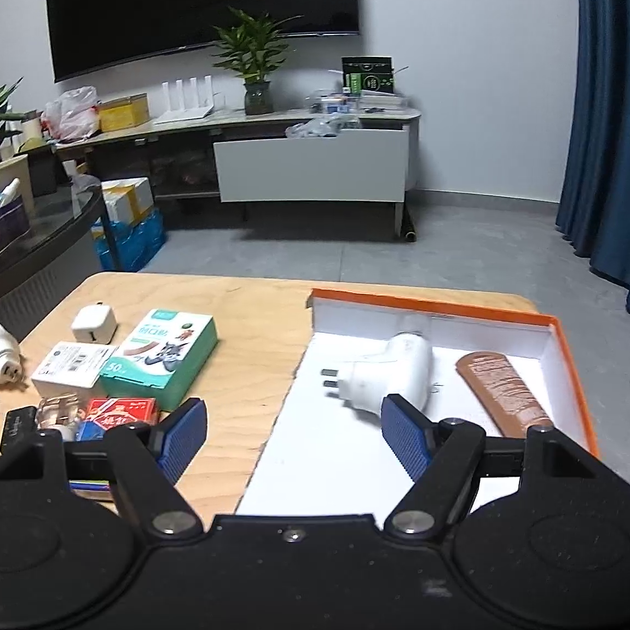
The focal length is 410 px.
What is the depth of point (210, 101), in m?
1.506
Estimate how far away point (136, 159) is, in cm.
140.1
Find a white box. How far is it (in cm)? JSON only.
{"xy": [73, 369], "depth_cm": 32.9}
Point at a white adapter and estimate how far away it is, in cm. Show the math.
Location: (393, 377)
Endpoints: (336, 381), (430, 369)
Size in the image = sqrt((430 - 336)**2 + (381 - 369)**2) = 95 px
True size ~ 6.9 cm
Depth = focal length * true size / size in the image = 410 * 6.9 / 95 = 29.8 cm
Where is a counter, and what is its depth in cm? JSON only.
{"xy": [248, 306], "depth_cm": 44.5}
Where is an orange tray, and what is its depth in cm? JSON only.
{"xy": [428, 306], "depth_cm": 34.3}
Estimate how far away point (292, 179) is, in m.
1.259
